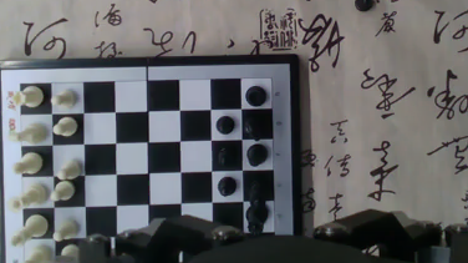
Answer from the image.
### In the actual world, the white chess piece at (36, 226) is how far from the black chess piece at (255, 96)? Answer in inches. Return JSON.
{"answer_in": 7.1}

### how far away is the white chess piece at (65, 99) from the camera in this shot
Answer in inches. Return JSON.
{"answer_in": 15.7}

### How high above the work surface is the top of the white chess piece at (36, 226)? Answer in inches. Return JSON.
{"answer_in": 1.7}

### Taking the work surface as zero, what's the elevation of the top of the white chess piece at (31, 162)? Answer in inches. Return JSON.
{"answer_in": 1.3}

